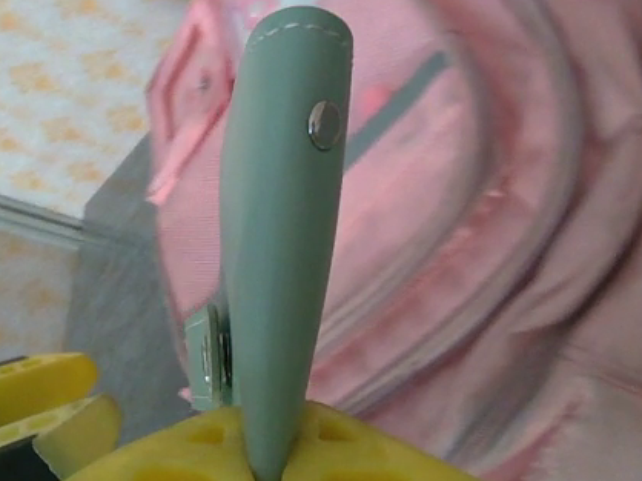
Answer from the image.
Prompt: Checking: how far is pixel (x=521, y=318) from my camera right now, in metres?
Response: 0.221 m

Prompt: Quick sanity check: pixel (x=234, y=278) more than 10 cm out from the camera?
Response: No

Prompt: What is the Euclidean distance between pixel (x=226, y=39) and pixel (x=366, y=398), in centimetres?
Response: 23.9 cm

